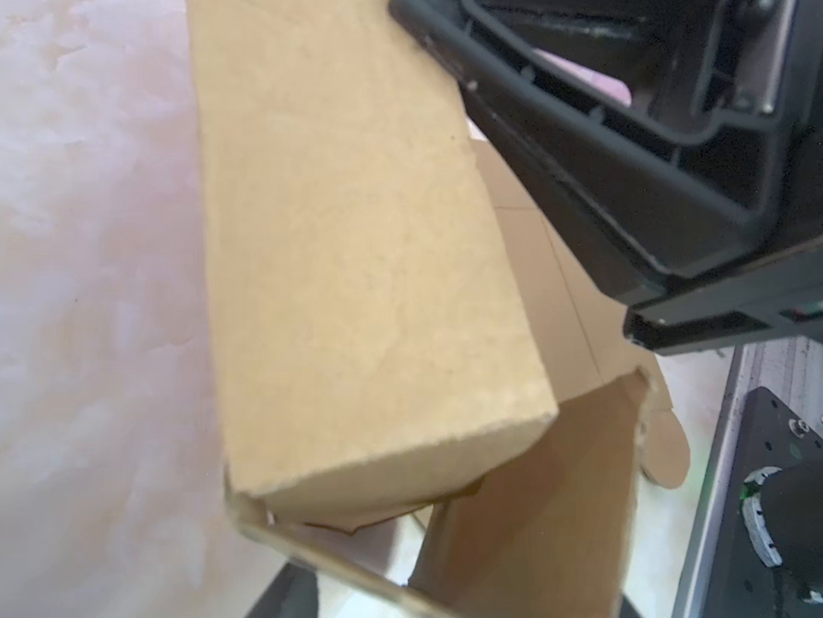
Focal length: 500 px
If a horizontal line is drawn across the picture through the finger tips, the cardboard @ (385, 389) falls above it.
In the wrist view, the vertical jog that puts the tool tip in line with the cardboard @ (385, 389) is 41 millimetres up.
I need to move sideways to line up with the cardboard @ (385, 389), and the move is 7 millimetres to the left.
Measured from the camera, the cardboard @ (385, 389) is 77 millimetres away.
